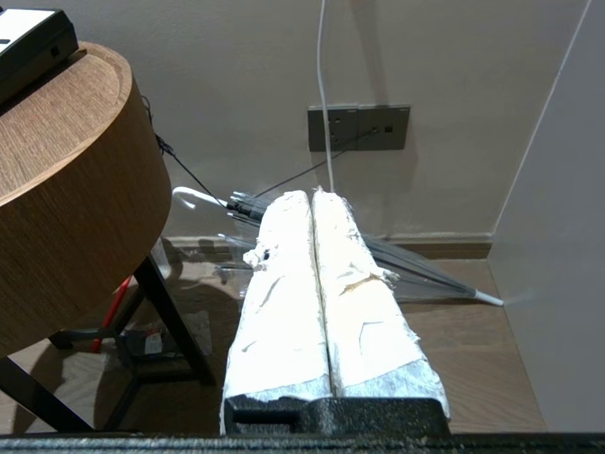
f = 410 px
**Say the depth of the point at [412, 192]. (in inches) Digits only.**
32.8

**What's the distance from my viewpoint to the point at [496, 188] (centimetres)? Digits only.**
81.4

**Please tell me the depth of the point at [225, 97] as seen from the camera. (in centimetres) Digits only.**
67.9

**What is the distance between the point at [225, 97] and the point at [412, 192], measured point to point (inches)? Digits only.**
16.1

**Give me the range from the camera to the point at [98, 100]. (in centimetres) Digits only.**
39.2

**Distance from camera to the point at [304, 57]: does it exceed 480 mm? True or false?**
True.

